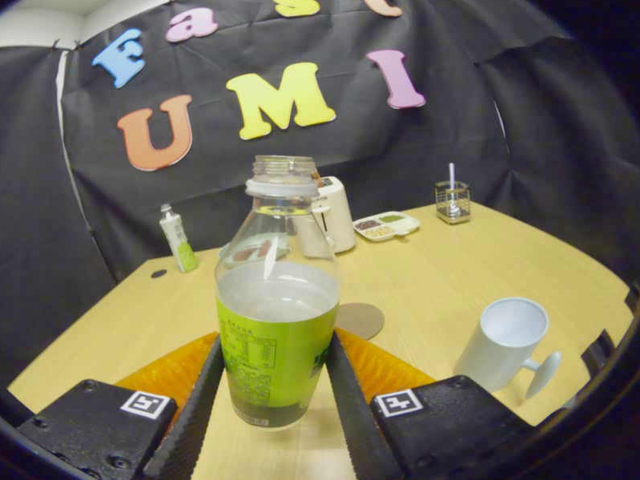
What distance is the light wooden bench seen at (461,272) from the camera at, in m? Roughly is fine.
roughly 0.40 m

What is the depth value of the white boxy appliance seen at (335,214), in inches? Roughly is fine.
roughly 21 in

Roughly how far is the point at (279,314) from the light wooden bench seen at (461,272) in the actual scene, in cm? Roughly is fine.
roughly 40 cm

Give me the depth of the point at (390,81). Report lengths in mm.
roughly 724 mm

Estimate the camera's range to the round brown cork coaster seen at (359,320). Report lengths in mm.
roughly 327 mm

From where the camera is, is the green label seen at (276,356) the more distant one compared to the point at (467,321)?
nope

